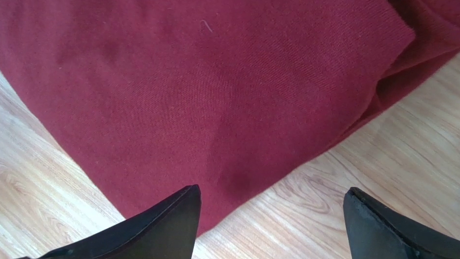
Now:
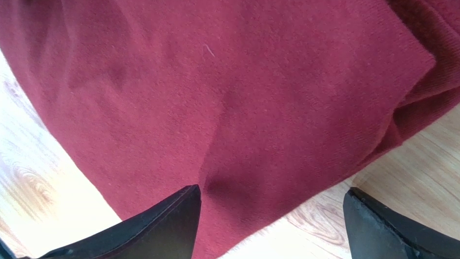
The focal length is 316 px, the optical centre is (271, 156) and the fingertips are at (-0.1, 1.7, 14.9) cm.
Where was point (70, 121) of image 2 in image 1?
[56, 98]
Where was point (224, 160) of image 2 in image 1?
[218, 133]
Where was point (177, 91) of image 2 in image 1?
[173, 66]
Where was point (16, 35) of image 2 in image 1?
out of view
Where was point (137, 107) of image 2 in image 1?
[131, 82]
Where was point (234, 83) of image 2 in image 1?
[231, 57]
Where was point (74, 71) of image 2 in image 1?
[63, 46]
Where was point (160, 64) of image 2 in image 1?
[156, 39]
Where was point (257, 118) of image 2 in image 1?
[252, 91]
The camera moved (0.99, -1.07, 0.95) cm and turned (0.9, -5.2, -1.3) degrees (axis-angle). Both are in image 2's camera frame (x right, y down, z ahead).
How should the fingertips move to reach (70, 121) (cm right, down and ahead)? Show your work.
Same point in image 1: (56, 98)
Lens distortion: small
With the camera's turn undone = (56, 98) rotated by (-0.9, 5.2, 1.3) degrees = (97, 102)
Shift in x = 97 − 70 = 27 px
Pixels from centre = 97 − 271 = -174 px
Depth = (focal length × move right − pixels from centre × move ahead) ÷ shift = (316 × 0.99 − (-174) × 0.95) ÷ 27 = (312.84 − (-165.3)) ÷ 27 = 478.14 ÷ 27 = 17.7 cm
Right of the camera = (x − centre x) × depth ÷ focal length = (70 − 271) × 17.7 ÷ 316 = -11.3 cm
Down from the camera = (y − centre y) × depth ÷ focal length = (121 − 156) × 17.7 ÷ 316 = -2.0 cm
Offset = (right, down, depth) − fingertips = (-11.3, -2.0, 17.7) − (-0.1, 1.7, 14.9) = (-11.2, -3.7, 2.8) cm
Between the fingers? no
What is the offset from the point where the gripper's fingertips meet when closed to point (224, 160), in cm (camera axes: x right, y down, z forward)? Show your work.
Same point in image 1: (218, 133)
Lens distortion: small
With the camera's turn undone = (218, 133) rotated by (-0.9, 5.2, 1.3) degrees = (248, 137)
Shift in x = 248 − 224 = 24 px
Pixels from centre = 248 − 271 = -23 px
Depth = (focal length × move right − pixels from centre × move ahead) ÷ shift = (316 × 0.99 − (-23) × 0.95) ÷ 24 = (312.84 − (-21.85)) ÷ 24 = 334.69 ÷ 24 = 13.9 cm
Right of the camera = (x − centre x) × depth ÷ focal length = (224 − 271) × 13.9 ÷ 316 = -2.1 cm
Down from the camera = (y − centre y) × depth ÷ focal length = (160 − 156) × 13.9 ÷ 316 = 0.2 cm
Offset = (right, down, depth) − fingertips = (-2.1, 0.2, 13.9) − (-0.1, 1.7, 14.9) = (-2.0, -1.5, -1.0) cm
Between the fingers? maybe
